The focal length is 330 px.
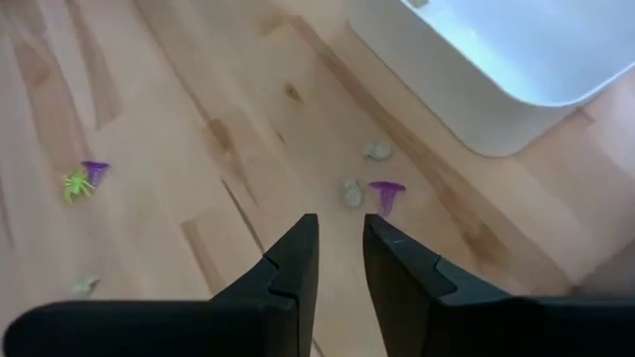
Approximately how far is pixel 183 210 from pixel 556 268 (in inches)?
9.81

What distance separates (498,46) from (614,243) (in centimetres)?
15.1

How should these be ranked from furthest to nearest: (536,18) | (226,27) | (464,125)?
(226,27)
(536,18)
(464,125)

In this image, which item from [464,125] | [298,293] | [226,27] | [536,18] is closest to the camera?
[298,293]

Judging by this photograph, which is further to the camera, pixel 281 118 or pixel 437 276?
pixel 281 118

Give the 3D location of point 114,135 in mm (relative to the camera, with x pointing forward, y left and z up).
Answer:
(287, 178, 37)

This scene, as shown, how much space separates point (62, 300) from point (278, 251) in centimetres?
25.5

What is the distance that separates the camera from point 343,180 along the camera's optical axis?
23.4 cm

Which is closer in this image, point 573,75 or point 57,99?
point 573,75

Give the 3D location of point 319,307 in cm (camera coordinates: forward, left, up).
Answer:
(20.8, -0.1, -8.1)

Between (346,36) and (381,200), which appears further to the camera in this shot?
(346,36)

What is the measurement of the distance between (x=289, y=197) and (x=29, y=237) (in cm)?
22.1

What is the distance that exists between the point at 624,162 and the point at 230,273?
0.860ft

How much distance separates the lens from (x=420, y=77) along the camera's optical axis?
218mm

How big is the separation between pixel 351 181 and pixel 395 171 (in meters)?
0.031

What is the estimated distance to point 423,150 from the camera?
23.0 centimetres

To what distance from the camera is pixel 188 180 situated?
25.7 cm

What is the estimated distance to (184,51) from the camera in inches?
12.01

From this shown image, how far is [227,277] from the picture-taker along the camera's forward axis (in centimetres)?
22.6

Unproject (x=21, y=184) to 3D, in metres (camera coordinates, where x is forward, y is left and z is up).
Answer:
(0.287, 0.261, -0.005)

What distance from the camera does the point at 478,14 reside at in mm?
255

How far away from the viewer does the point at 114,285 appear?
0.239 m

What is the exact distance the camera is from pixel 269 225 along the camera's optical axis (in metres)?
0.233
